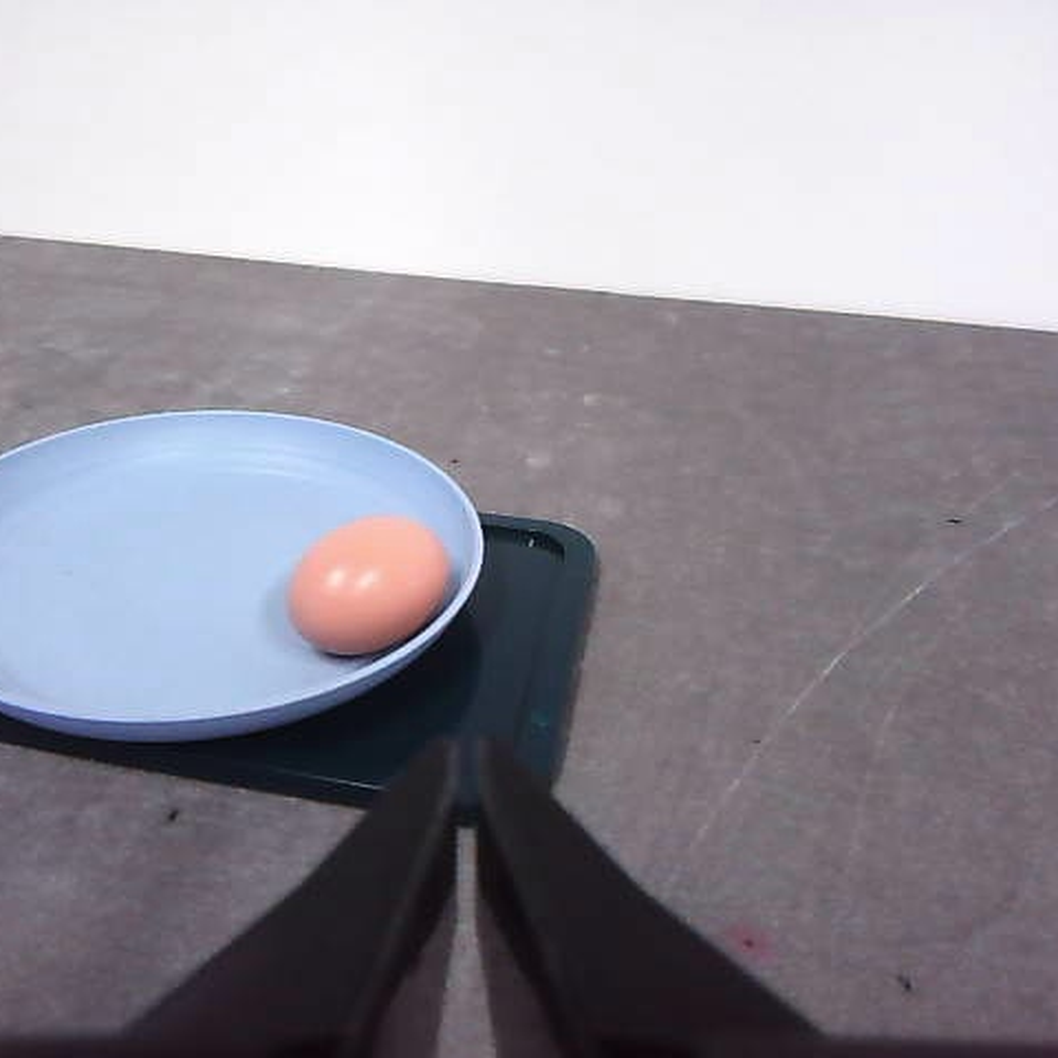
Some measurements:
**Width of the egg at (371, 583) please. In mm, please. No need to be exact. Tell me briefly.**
roughly 51 millimetres

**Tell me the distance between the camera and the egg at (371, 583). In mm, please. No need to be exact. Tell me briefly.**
That's 319 millimetres.

